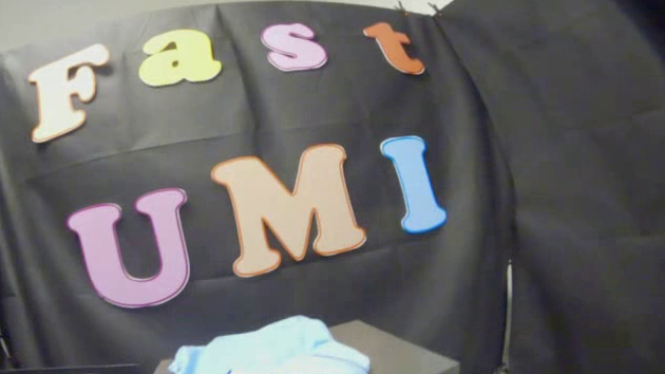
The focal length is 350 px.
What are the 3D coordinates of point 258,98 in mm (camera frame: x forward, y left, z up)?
(884, 180, 272)

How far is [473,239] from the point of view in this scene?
38.55 inches

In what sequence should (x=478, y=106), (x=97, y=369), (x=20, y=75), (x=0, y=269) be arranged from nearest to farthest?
(x=97, y=369)
(x=0, y=269)
(x=20, y=75)
(x=478, y=106)

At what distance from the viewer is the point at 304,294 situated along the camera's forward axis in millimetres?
777

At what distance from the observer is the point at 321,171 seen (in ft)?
2.832

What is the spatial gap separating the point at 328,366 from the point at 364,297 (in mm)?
512

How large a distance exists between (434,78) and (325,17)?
1.401ft

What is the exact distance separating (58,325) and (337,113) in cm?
97.1

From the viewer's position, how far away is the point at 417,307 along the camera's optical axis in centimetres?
86.6

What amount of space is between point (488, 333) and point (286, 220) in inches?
31.51

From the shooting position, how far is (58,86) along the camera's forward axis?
713 millimetres

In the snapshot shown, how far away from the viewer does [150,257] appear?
27.02 inches

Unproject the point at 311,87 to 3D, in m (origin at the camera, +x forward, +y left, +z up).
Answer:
(0.948, 0.040, 0.323)

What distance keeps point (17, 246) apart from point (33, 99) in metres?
0.492

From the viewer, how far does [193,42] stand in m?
0.877

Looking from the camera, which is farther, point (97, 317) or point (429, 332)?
point (429, 332)

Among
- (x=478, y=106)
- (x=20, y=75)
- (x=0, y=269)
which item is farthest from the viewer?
(x=478, y=106)

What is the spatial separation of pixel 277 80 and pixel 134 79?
386 mm

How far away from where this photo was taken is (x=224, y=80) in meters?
0.866

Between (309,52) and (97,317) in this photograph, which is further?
(309,52)

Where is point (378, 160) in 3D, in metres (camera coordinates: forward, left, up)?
(0.944, -0.128, 0.086)

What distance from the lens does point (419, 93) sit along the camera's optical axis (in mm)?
1088

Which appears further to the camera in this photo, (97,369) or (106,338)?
(106,338)
